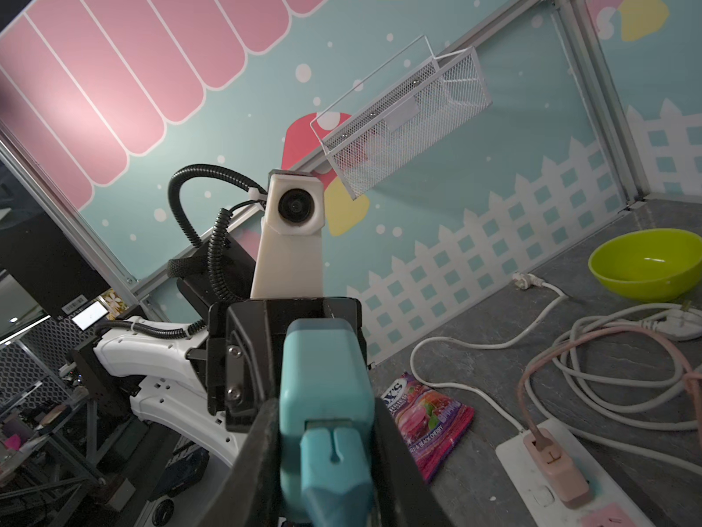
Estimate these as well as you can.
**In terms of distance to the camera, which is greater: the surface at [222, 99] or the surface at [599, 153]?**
surface at [599, 153]

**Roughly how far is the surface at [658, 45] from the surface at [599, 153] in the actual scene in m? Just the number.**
0.189

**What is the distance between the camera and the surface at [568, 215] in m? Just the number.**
0.676

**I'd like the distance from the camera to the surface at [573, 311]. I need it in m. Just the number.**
0.497

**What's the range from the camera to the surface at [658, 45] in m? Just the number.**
0.487

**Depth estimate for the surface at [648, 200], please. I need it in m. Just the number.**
0.623

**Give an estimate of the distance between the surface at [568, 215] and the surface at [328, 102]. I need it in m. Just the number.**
0.559

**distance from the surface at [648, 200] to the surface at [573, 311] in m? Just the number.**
0.320

